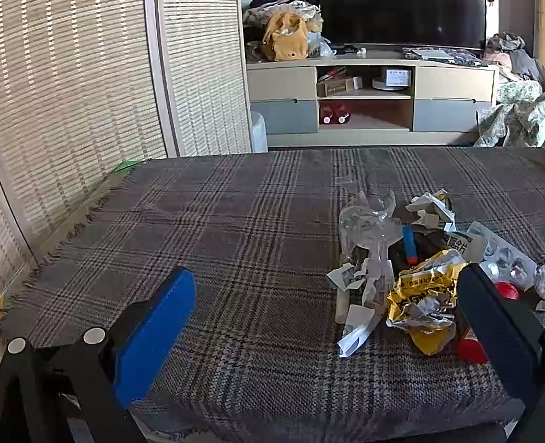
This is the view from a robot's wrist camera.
Which is the far one, the spot at pixel x=97, y=299 or the spot at pixel x=139, y=94? Reply in plain English. Answer: Looking at the spot at pixel x=97, y=299 and the spot at pixel x=139, y=94, the one further back is the spot at pixel x=139, y=94.
Please identify which of the spot at pixel x=112, y=70 and the spot at pixel x=323, y=375 is nearest the camera. Reply in plain English. Answer: Of the spot at pixel x=112, y=70 and the spot at pixel x=323, y=375, the shallower in depth is the spot at pixel x=323, y=375.
Find which of the spot at pixel x=425, y=354 and the spot at pixel x=55, y=128 lies farther from the camera. Reply in plain English. Answer: Of the spot at pixel x=425, y=354 and the spot at pixel x=55, y=128, the more distant from the viewpoint is the spot at pixel x=55, y=128.
How far does the camera sit from the spot at pixel x=416, y=94? Round it. Reply in plain English. Answer: In camera coordinates, the spot at pixel x=416, y=94 has a depth of 142 cm.
Tell me the distance between the spot at pixel x=323, y=375 and the spot at pixel x=55, y=128. Round it. Reply in plain English. Answer: Straight-line distance, the spot at pixel x=323, y=375 to the spot at pixel x=55, y=128: 71 cm.
